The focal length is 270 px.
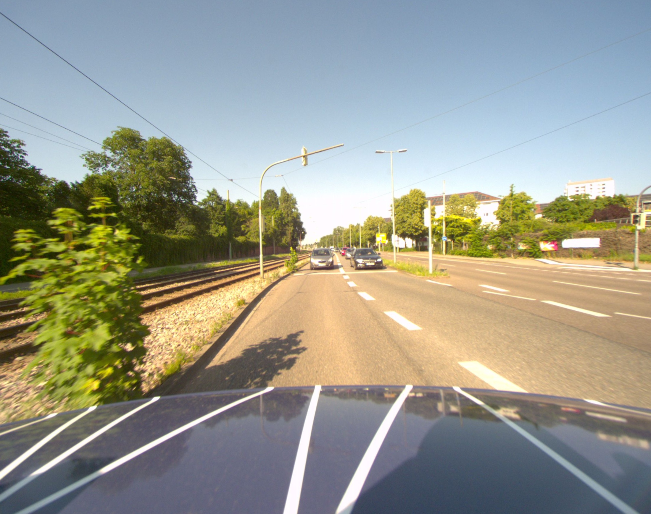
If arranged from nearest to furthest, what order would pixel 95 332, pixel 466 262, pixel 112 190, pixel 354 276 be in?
pixel 95 332 < pixel 354 276 < pixel 112 190 < pixel 466 262

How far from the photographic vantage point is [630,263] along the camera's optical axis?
19014mm

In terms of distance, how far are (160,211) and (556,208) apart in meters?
83.2

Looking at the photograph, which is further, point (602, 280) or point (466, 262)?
point (466, 262)

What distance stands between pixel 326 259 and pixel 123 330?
18.3 metres

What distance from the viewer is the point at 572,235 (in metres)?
23.0

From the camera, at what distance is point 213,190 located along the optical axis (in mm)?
75750

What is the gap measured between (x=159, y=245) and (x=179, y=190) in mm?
9662

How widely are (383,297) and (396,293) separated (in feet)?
2.66

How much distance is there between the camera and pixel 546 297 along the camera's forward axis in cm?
824

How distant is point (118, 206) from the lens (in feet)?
62.6

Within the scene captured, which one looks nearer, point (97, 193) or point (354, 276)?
point (354, 276)

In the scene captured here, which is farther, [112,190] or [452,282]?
[112,190]

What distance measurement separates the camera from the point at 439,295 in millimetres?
8893

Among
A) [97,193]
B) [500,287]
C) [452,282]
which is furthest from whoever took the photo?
[97,193]

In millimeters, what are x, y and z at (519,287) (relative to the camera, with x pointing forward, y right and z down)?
(10101, 7060, 1121)

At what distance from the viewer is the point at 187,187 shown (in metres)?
30.8

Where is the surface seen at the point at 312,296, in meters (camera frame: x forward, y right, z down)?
(9.24, -0.50, 1.36)

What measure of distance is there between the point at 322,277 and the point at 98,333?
12.7 metres

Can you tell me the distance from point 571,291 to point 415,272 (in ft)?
20.6

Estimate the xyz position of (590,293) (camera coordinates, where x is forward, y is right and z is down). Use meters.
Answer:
(8.94, 8.48, 1.15)

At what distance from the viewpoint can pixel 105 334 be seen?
6.10 ft

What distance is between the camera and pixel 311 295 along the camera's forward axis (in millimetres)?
9118
